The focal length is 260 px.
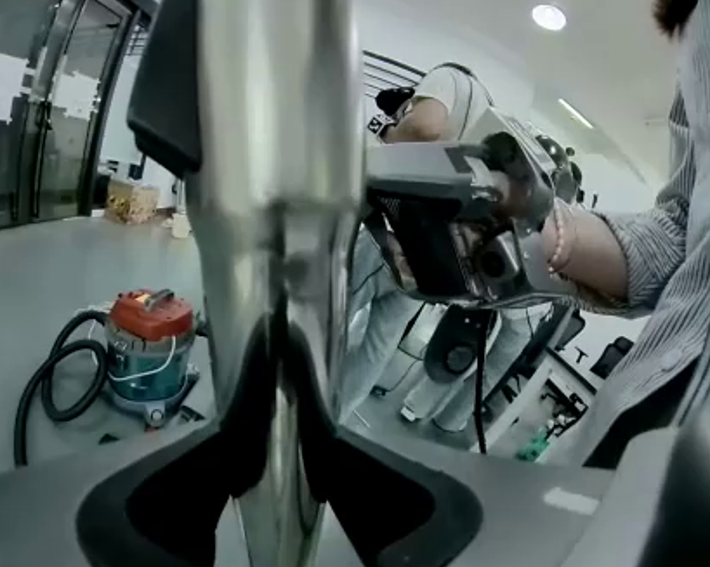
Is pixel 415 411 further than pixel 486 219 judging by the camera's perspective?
Yes

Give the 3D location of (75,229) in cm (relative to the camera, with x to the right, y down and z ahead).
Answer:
(-264.0, -59.6, 158.2)

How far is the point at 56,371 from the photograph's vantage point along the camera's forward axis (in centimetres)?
54.5

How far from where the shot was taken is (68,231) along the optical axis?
149.0cm

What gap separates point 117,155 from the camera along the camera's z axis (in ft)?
7.129

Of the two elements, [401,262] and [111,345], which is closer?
[401,262]

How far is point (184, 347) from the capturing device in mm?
707

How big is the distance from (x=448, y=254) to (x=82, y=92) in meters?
3.386

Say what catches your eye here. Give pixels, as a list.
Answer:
- wand [278,117]

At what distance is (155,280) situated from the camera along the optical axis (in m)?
1.567

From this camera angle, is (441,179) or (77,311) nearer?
(441,179)

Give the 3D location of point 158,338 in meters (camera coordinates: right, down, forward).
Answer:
(-0.573, 0.167, 0.618)

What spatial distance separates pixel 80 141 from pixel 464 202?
11.190ft

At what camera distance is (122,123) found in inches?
81.10

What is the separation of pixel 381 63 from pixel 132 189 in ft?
14.081

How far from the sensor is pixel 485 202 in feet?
0.576

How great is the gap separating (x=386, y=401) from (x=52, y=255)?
103.06 inches

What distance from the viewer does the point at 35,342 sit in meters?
0.571
